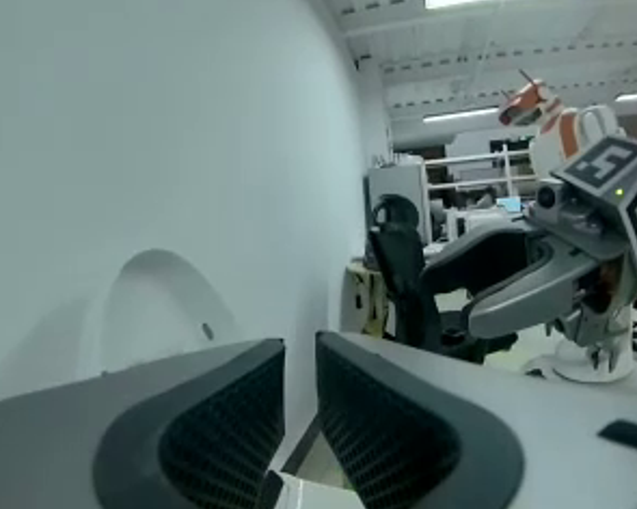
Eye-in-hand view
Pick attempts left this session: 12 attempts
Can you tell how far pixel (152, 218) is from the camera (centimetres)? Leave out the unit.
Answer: 62.1
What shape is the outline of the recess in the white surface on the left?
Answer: It is a rounded arch shape.
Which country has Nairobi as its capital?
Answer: Kenya
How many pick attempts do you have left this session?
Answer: 12 attempts
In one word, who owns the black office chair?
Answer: Unknown
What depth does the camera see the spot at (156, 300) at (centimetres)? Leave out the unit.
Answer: 55.6
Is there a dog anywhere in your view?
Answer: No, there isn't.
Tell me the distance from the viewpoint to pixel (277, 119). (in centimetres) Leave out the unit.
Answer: 121.3
